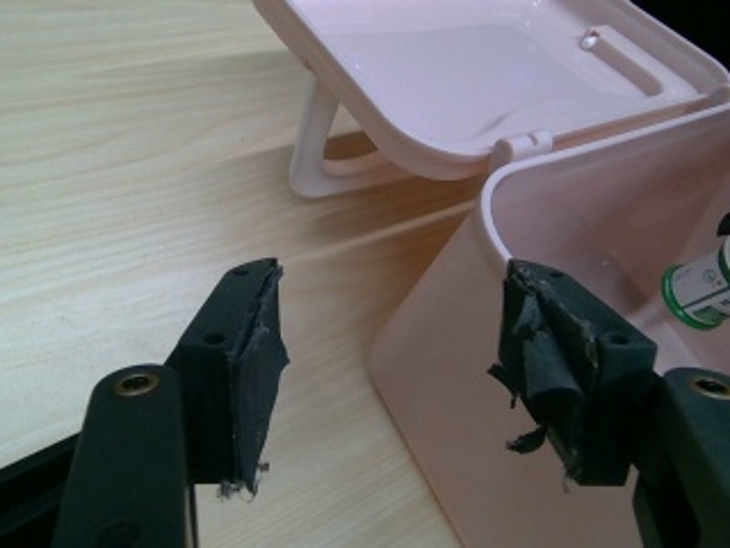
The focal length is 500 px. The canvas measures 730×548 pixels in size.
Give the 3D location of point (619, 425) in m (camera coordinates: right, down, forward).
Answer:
(0.040, 0.024, 0.078)

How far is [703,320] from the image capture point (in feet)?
0.884

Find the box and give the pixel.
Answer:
(596, 229)

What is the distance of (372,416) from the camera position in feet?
0.776

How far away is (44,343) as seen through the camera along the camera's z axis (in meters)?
0.207

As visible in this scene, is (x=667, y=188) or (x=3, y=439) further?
(x=667, y=188)

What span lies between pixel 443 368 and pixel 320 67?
124 millimetres

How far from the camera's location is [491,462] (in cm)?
17.7

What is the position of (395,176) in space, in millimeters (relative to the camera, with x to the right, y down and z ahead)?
(19, -60, 307)

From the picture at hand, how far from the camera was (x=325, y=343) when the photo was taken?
0.248 meters

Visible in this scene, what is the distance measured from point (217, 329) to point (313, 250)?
20.1 centimetres

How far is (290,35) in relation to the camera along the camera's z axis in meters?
0.203

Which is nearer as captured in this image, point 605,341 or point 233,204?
point 605,341

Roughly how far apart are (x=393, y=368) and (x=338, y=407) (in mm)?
36

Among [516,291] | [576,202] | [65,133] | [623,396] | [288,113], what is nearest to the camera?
[623,396]

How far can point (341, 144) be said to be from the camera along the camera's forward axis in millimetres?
321

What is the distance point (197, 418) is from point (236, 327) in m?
0.014

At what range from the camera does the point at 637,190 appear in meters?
0.262
